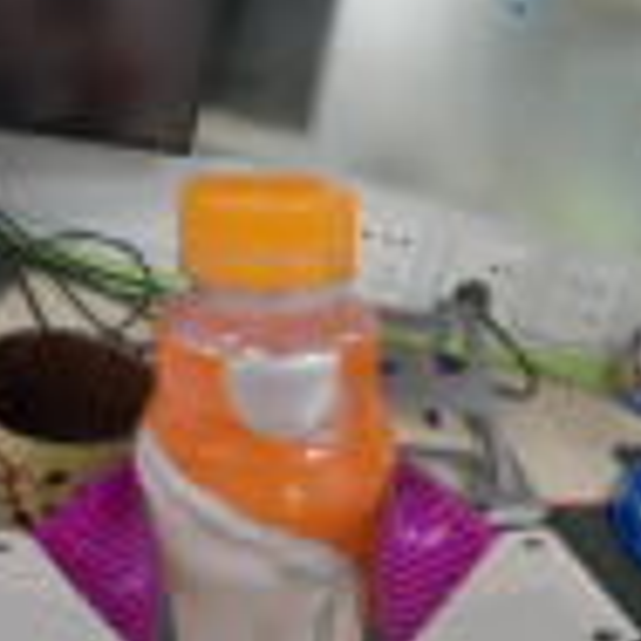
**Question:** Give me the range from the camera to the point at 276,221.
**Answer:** 9.7 centimeters

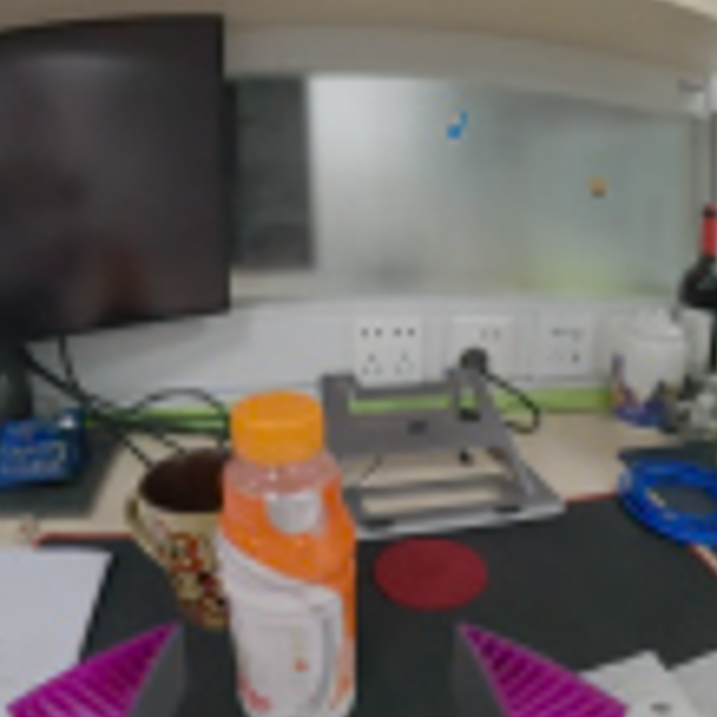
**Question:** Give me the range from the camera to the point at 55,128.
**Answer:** 46.1 centimeters

